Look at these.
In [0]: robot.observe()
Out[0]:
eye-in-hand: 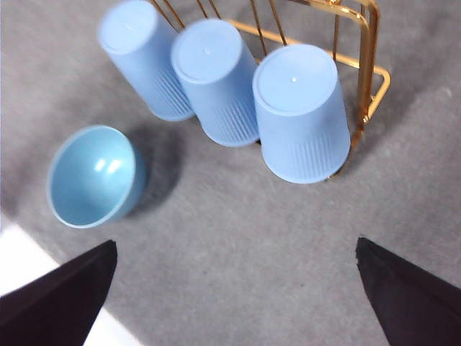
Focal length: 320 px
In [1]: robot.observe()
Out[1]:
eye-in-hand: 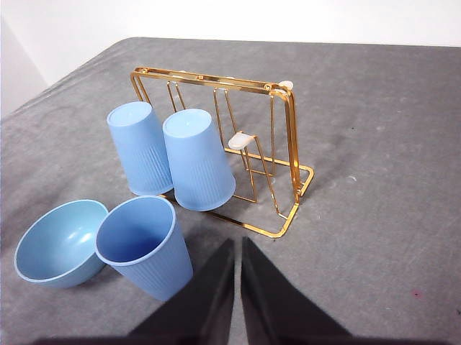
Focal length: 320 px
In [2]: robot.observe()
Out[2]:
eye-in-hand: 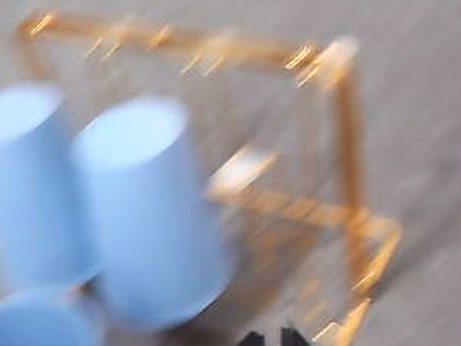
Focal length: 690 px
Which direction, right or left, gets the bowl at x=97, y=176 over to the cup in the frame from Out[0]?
Right
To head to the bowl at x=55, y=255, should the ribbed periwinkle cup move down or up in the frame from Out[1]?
Down
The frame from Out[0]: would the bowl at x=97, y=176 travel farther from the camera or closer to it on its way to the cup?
Closer
